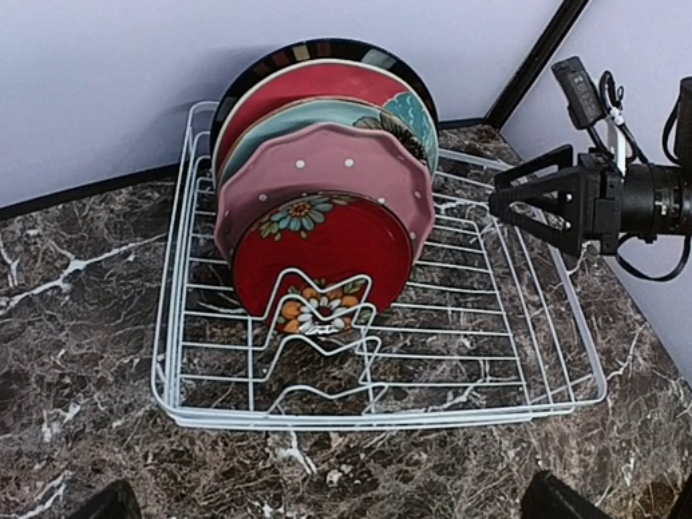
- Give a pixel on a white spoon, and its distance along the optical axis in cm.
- Not in the image
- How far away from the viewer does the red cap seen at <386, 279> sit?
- No red cap in this image
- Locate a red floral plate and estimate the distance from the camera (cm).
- <323, 245>, 38.6 cm
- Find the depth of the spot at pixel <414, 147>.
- About 39.0 cm
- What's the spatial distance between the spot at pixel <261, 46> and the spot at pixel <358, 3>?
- About 12.8 cm
